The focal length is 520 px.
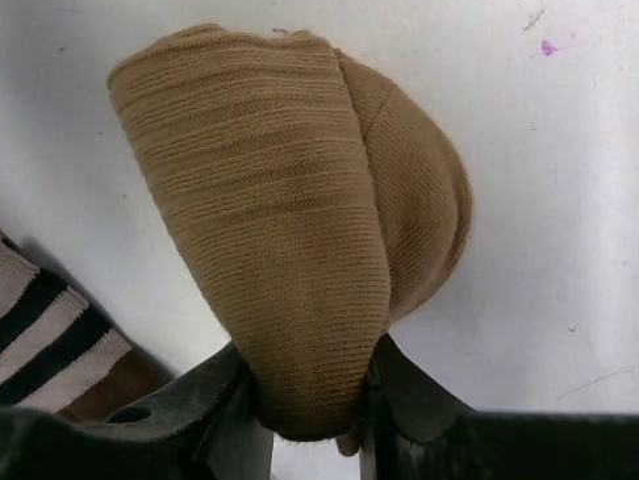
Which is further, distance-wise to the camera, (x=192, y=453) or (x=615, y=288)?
(x=615, y=288)

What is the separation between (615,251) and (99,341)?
0.166 m

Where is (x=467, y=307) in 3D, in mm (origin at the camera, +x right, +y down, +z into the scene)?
(42, 19, 144)

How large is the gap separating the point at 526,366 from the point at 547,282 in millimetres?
28

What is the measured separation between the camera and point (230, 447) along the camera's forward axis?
79 millimetres

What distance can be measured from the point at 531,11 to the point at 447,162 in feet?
0.121

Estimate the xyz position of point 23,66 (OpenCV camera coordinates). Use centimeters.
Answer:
(-8.8, -5.1, 15.6)

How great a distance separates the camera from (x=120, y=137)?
0.511 feet

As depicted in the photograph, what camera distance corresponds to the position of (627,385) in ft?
0.453

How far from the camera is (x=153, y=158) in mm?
101

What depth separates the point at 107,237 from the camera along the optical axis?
0.172 meters

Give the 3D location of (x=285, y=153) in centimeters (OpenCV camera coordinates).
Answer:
(-0.6, -1.6, 9.6)

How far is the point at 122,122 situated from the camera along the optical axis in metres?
0.103

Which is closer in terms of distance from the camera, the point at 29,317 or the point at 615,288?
the point at 615,288

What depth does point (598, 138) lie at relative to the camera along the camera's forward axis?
4.61 inches

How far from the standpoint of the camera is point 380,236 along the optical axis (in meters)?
0.103

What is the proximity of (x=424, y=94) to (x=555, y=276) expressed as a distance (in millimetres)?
58

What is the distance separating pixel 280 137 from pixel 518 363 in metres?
0.098

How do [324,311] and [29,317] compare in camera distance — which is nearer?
[324,311]

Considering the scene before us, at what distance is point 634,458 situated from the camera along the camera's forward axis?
3.1 cm

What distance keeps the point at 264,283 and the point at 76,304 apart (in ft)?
0.368

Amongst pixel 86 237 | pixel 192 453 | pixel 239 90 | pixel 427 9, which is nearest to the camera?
pixel 192 453

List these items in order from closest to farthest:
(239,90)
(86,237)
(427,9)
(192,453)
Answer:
(192,453)
(239,90)
(427,9)
(86,237)
